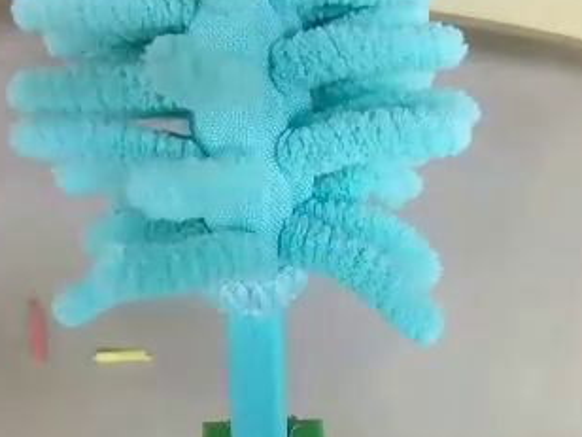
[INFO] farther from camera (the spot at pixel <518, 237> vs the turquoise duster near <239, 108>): The spot at pixel <518, 237>
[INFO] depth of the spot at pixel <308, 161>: 10 centimeters
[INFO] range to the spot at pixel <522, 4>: 21 centimeters
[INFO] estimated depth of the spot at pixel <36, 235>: 32 centimeters
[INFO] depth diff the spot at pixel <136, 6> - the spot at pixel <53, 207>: -23 centimeters
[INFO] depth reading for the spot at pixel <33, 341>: 33 centimeters
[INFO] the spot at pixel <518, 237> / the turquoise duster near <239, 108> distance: 35 centimeters
